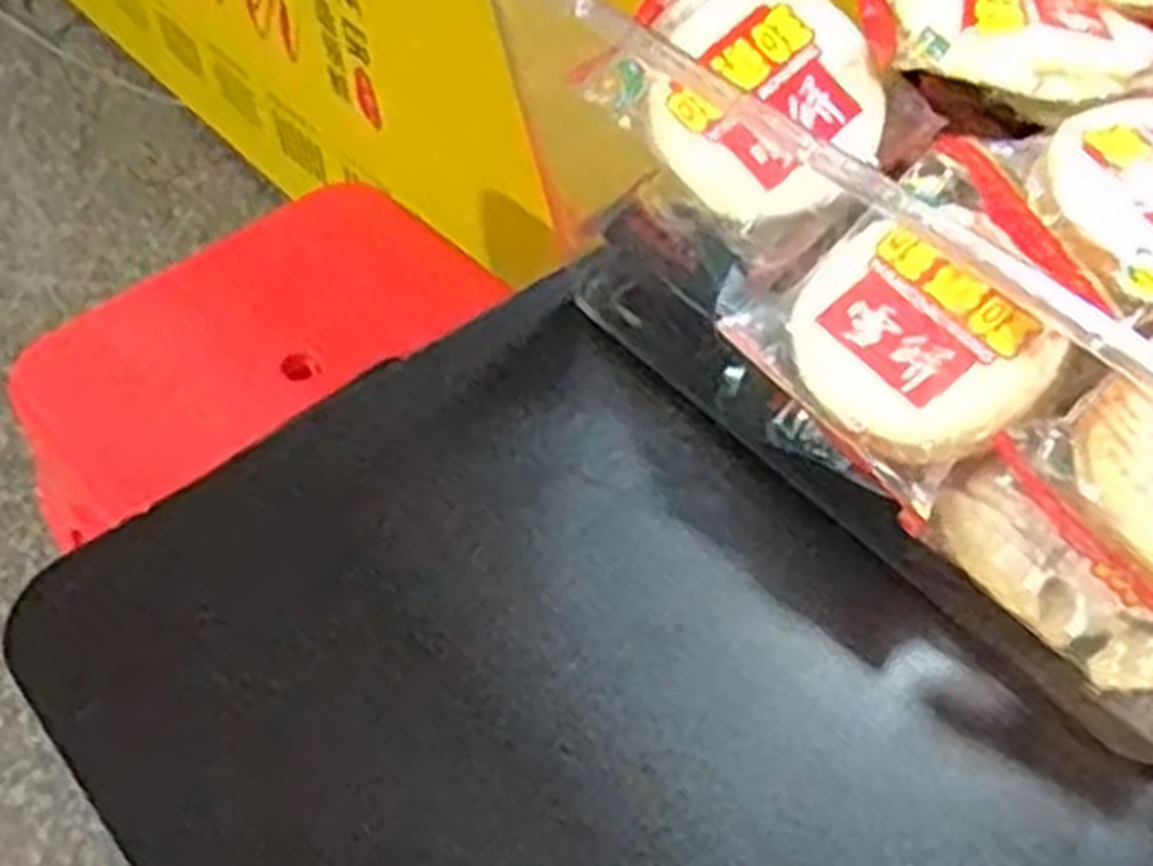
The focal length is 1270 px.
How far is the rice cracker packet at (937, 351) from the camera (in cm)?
37.0
